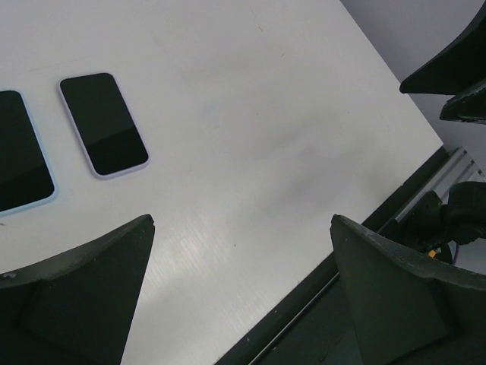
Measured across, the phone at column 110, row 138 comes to 72 mm.
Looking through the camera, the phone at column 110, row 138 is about 387 mm away.
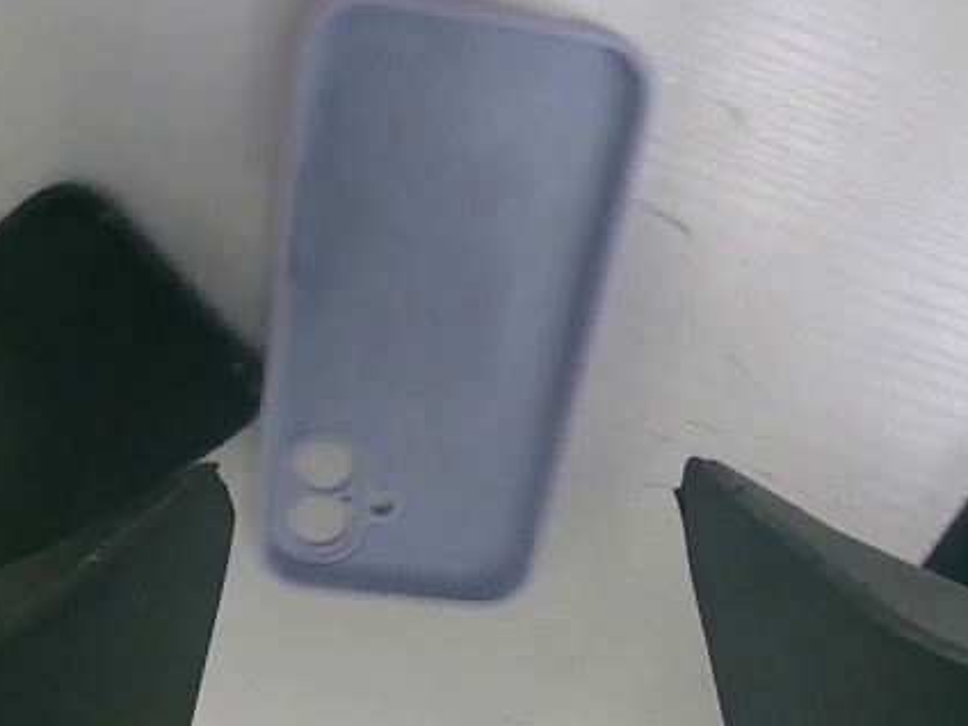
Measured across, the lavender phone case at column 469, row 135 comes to 74 mm.
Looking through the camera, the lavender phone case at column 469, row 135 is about 195 mm away.
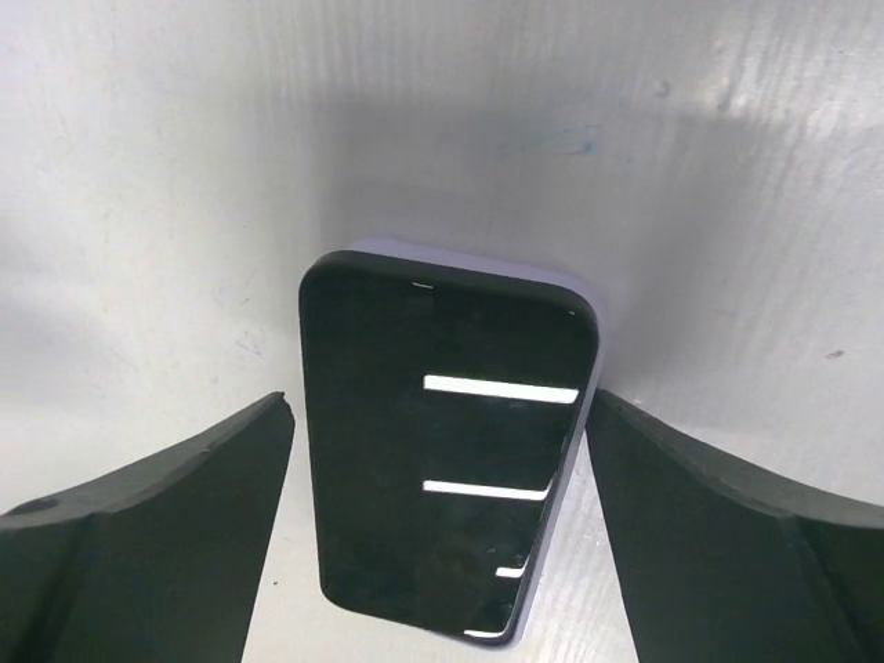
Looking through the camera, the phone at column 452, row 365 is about 136 mm away.
